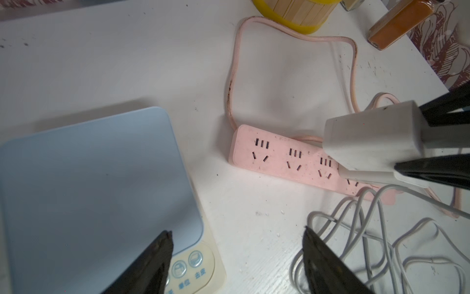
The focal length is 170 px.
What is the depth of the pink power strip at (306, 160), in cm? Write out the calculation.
True size ≈ 4.3 cm
Edges: (300, 182), (311, 145)
Size in the image = sqrt((311 - 300)^2 + (182 - 145)^2) = 39 px
Depth = focal length * true size / size in the image = 170 * 4.3 / 39 = 18.7 cm
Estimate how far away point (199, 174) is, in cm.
18.7
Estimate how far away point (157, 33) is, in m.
0.220
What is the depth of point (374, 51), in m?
0.346
